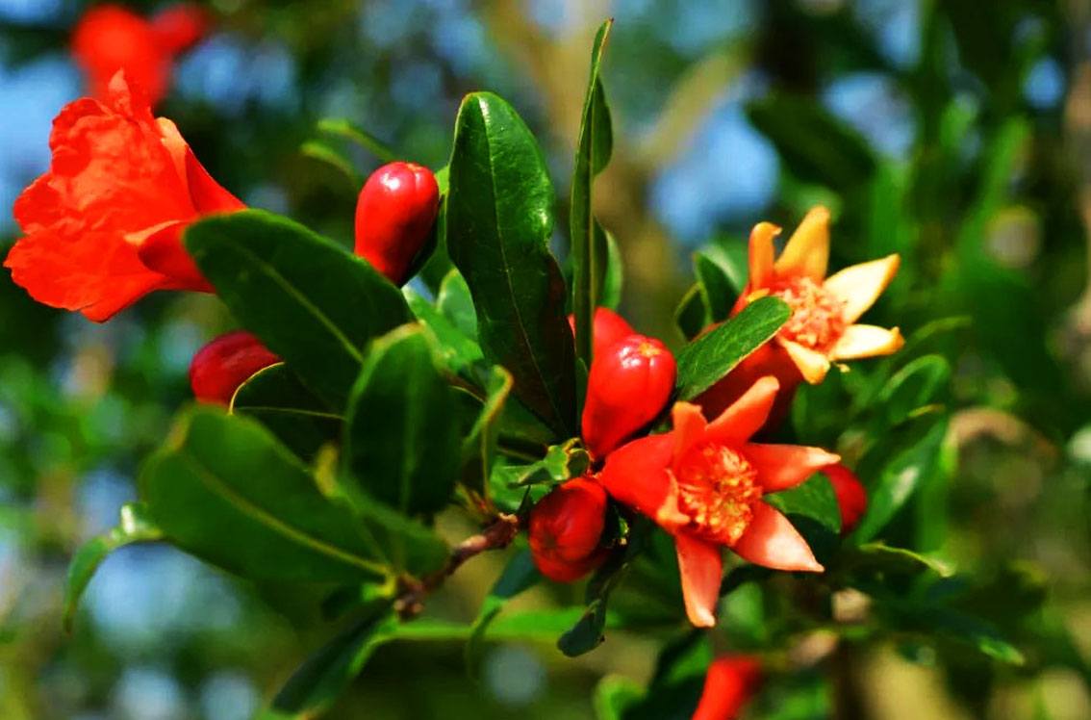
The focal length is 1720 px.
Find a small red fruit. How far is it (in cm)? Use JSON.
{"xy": [625, 391], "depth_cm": 25.9}
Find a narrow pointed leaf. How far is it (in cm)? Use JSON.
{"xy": [512, 256], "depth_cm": 26.6}
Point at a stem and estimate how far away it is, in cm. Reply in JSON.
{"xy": [454, 563], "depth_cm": 26.0}
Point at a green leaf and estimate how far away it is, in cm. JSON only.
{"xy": [581, 199], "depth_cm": 27.0}
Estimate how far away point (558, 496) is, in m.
0.258
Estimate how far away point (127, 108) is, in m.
0.265
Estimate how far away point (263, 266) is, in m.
0.238
